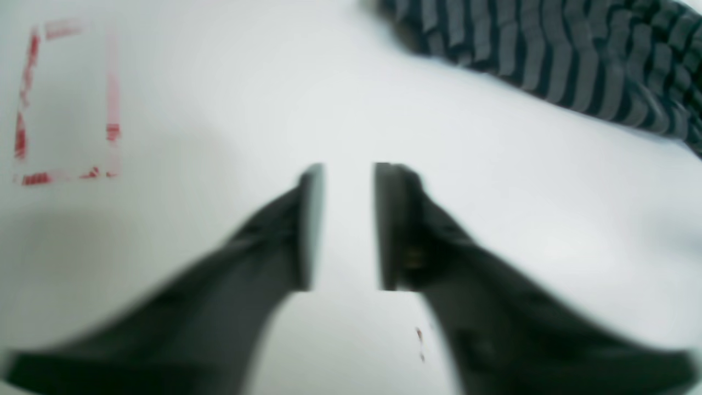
| point column 43, row 101 z-depth | 26 centimeters |
| distance from camera to point column 316, row 63 | 29 centimeters |
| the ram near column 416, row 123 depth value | Ram not found |
| distance between point column 596, row 138 and the shirt near column 575, row 60 | 8 centimeters |
